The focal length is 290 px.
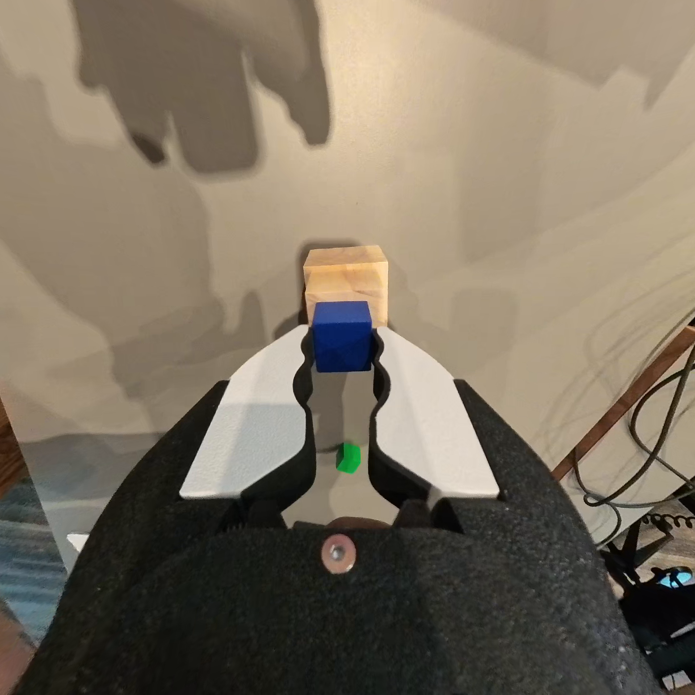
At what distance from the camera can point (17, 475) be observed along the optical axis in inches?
28.13

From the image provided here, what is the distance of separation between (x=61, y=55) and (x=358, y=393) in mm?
291

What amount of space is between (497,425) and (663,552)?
314.6 centimetres

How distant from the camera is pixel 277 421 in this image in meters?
0.08

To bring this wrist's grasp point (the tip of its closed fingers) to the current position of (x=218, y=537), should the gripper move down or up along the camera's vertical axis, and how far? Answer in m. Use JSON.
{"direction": "down", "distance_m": 0.042}

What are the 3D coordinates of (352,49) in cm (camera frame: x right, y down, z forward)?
(0.3, -16.6, 16.2)

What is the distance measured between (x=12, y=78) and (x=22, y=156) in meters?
0.04

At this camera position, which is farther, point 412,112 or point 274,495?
point 412,112

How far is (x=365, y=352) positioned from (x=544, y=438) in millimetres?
296

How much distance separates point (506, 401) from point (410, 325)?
0.441 ft

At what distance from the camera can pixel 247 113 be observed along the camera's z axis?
0.574 ft

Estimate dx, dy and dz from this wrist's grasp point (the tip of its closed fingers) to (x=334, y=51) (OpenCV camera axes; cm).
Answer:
(-0.5, -15.6, 1.8)

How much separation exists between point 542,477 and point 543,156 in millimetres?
214

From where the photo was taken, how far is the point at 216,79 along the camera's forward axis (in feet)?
0.55

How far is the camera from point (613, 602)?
4.8cm

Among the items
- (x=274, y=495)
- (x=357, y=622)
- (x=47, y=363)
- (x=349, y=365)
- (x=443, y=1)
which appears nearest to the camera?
(x=357, y=622)

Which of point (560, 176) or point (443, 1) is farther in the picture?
point (560, 176)

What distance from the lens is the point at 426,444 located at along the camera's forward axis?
73 millimetres

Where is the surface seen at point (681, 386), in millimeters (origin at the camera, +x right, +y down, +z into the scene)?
(273, 32, 239)

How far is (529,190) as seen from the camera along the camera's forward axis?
0.652 feet

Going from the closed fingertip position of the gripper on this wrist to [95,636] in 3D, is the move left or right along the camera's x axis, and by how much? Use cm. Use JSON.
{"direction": "left", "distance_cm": 3.4}

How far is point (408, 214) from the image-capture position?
0.671 feet

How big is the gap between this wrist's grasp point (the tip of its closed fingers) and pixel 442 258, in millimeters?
121

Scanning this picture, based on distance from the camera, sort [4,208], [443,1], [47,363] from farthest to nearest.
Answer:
[47,363], [4,208], [443,1]

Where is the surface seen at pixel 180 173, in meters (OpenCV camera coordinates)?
(-0.108, -0.113, 0.189)

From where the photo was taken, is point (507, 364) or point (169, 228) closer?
point (169, 228)

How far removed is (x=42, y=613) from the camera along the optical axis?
89.21 inches
